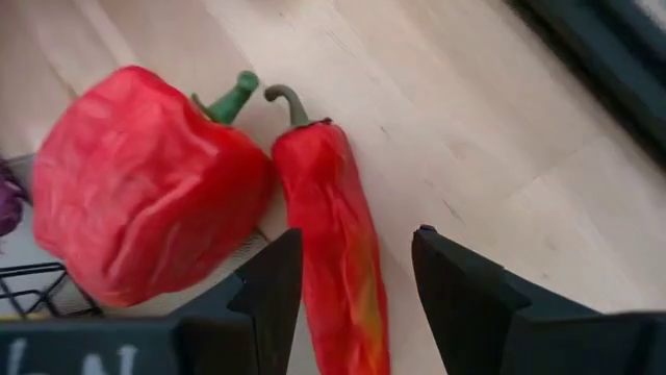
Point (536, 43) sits five inches from the camera.
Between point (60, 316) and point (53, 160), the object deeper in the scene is point (60, 316).
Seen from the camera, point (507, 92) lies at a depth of five inches.
